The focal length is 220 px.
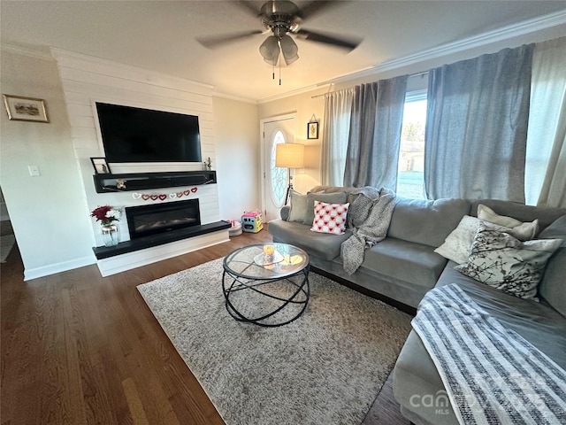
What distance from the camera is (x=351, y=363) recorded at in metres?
1.48

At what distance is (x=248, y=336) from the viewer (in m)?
1.72

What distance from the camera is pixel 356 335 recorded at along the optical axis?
1724 mm

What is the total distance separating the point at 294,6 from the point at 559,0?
1915 mm

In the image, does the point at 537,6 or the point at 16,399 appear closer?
the point at 16,399

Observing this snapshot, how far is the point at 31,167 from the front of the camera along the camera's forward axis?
8.15 ft

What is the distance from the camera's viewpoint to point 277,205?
4.60 m

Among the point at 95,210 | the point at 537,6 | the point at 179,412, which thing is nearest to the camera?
the point at 179,412

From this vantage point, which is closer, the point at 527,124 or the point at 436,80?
the point at 527,124

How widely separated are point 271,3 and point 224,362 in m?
2.47

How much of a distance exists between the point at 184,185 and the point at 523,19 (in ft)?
12.9

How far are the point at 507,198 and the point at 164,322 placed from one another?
10.8 ft

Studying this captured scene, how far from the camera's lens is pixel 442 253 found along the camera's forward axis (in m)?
1.94

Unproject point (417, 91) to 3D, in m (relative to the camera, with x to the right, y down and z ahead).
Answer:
(1.57, -1.40, 2.58)

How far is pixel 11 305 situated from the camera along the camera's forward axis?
2.10 meters

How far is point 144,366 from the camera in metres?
1.48

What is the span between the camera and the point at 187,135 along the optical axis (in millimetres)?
3357

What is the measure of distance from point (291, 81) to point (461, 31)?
6.48 feet

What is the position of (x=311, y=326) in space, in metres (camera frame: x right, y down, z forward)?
(0.23, 0.93, 1.82)

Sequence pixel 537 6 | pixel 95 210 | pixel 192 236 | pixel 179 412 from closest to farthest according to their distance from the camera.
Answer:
1. pixel 179 412
2. pixel 537 6
3. pixel 95 210
4. pixel 192 236

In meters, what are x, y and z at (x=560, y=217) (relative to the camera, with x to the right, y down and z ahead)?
(2.04, 0.04, 1.64)

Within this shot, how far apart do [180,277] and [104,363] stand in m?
1.11

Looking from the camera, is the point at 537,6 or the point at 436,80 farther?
the point at 436,80
